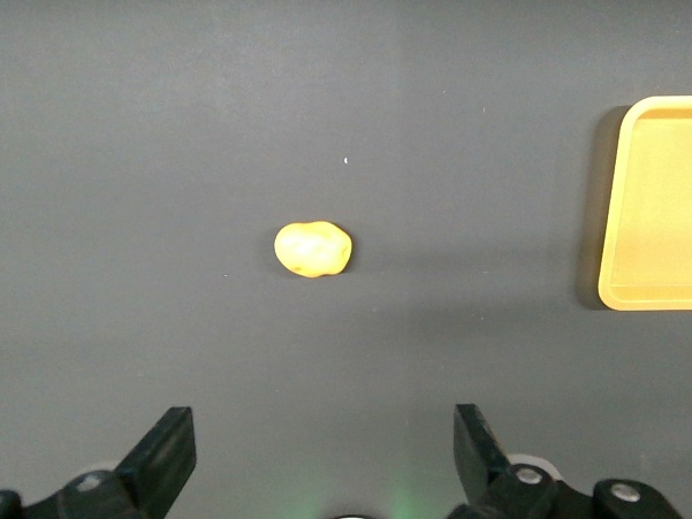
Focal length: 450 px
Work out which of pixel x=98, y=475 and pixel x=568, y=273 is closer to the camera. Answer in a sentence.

Of pixel x=98, y=475 and pixel x=568, y=273, nearest the camera position is pixel x=98, y=475.

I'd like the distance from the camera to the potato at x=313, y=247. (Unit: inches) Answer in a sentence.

The depth of the potato at x=313, y=247 is 20.8 inches.

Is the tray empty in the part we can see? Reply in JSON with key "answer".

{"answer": "yes"}

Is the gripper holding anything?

No, the gripper isn't holding anything.

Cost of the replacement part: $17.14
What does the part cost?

$17.14

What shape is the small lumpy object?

Roughly oval

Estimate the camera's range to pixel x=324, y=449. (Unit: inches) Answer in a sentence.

By my estimate, pixel x=324, y=449 is 25.9 inches from the camera.

